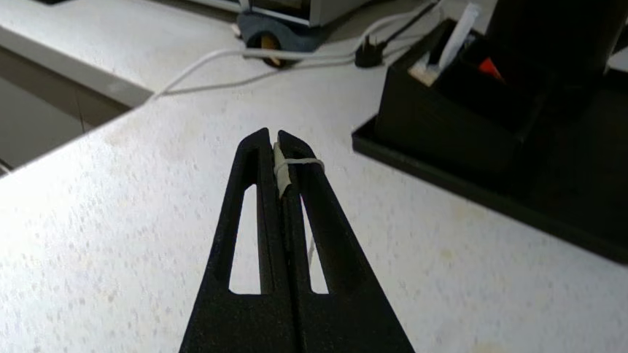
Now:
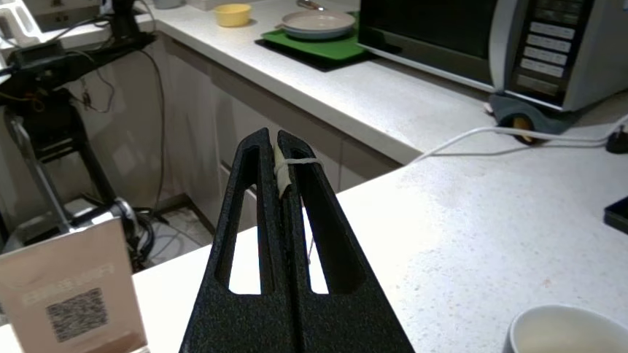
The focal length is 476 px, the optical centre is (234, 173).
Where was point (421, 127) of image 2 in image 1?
[158, 61]
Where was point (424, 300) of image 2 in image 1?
[120, 312]
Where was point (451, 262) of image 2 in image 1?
[168, 241]
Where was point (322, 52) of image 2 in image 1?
out of view
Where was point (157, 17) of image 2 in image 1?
out of view
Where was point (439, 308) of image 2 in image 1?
[140, 321]
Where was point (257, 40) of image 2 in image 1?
out of view
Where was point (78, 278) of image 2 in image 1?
out of view
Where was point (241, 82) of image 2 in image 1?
out of view
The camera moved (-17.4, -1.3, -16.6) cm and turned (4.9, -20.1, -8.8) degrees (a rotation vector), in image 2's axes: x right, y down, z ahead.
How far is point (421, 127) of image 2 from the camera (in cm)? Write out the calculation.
Match in image 1: (158, 61)
Lens distortion: small
Without the rotation = (158, 61) rotated by (-4.9, 20.1, 8.8) degrees = (341, 105)
Parallax in x = 341 - 421 = -80 px
Pixels from centre = 341 - 234 = 107 px
Depth = (focal length × move right - pixels from centre × move ahead) / parallax = (476 × (-17.4) - 107 × (-16.6)) / (-80) = (-8282.4 - (-1776.2)) / (-80) = -6506.2 / (-80) = 81.3 cm
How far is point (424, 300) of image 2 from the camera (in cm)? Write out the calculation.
Match in image 1: (120, 312)
Lens distortion: small
Without the rotation = (120, 312) rotated by (-4.9, 20.1, 8.8) degrees = (265, 346)
Parallax in x = 265 - 424 = -159 px
Pixels from centre = 265 - 234 = 31 px
Depth = (focal length × move right - pixels from centre × move ahead) / parallax = (476 × (-17.4) - 31 × (-16.6)) / (-159) = (-8282.4 - (-514.6)) / (-159) = -7767.8 / (-159) = 48.9 cm
